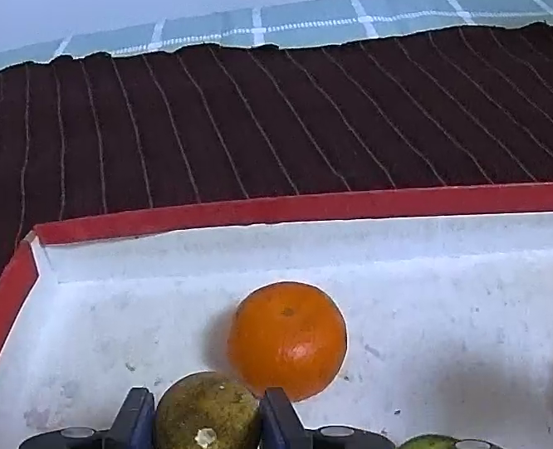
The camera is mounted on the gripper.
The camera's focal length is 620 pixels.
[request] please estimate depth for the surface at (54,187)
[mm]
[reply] approx. 345 mm
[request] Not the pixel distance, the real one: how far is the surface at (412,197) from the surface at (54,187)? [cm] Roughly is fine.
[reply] approx. 21 cm
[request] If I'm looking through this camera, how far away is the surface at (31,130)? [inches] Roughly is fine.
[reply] approx. 16 in
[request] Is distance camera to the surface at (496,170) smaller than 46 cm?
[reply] yes
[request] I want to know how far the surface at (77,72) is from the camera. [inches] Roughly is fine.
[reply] approx. 19 in
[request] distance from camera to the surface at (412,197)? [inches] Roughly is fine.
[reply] approx. 10 in
